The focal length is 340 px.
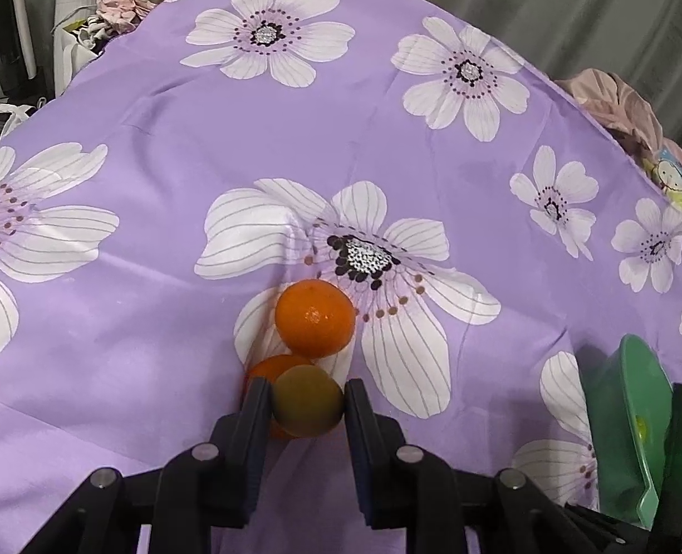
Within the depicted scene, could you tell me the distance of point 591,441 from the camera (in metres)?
0.199

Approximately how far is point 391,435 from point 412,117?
19.88 inches

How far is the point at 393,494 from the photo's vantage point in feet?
0.216

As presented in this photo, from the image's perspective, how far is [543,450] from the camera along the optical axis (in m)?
0.205

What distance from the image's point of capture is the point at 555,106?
0.488m

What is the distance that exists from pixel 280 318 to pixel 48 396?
13.5 centimetres

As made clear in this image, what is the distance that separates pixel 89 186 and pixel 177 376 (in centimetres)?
17.4

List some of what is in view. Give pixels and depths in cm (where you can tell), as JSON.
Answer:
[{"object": "cloth", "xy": [177, 171], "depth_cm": 24.7}, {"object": "small brown-green fruit", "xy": [307, 412], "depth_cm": 10.5}, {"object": "green basket", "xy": [624, 400]}]

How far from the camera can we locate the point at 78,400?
0.124 meters

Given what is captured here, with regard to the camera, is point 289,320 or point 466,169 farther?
point 466,169

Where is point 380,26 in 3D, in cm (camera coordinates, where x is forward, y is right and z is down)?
(43.6, 7.2, -40.1)

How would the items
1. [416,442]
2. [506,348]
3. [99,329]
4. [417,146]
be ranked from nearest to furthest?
[99,329] → [416,442] → [506,348] → [417,146]

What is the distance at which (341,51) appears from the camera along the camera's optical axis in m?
0.447

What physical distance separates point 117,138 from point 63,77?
388 millimetres

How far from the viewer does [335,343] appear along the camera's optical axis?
18.4cm

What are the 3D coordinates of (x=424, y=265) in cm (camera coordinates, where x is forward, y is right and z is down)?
(26.0, 6.5, -0.9)

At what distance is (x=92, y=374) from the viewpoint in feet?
0.447

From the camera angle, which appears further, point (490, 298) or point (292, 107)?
point (292, 107)
